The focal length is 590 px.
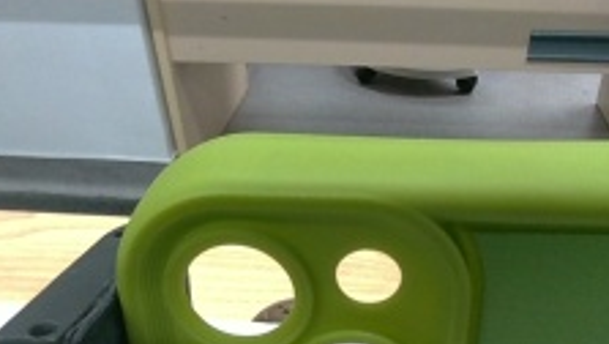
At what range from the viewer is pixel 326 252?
76 mm

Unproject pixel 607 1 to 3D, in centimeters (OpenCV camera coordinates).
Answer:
(59.5, -33.6, 112.6)

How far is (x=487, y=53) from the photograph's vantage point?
1235mm

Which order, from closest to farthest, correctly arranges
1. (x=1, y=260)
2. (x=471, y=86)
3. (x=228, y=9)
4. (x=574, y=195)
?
(x=574, y=195)
(x=1, y=260)
(x=228, y=9)
(x=471, y=86)

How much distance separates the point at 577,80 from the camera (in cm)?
197.0

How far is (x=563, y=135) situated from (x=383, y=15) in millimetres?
760

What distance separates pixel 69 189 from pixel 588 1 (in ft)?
4.169

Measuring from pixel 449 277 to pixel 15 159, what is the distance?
1.646m

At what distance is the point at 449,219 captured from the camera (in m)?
0.071

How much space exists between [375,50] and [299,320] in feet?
4.081

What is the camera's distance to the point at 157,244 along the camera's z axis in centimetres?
7.6

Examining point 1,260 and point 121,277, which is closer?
point 121,277

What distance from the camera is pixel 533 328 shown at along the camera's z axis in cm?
7.7

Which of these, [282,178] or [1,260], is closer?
[282,178]

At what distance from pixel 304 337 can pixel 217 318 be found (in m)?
0.194

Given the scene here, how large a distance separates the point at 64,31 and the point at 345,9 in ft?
1.998

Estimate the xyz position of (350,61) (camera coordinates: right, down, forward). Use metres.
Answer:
(0.105, -0.239, 1.306)

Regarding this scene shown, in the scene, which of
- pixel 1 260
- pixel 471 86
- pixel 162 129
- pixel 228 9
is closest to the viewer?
pixel 1 260

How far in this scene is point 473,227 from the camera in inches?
2.82

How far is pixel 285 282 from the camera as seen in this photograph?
0.288m

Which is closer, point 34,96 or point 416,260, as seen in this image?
point 416,260

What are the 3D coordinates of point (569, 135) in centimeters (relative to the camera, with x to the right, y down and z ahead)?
(77.2, -10.8, 166.2)

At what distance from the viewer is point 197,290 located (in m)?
0.288
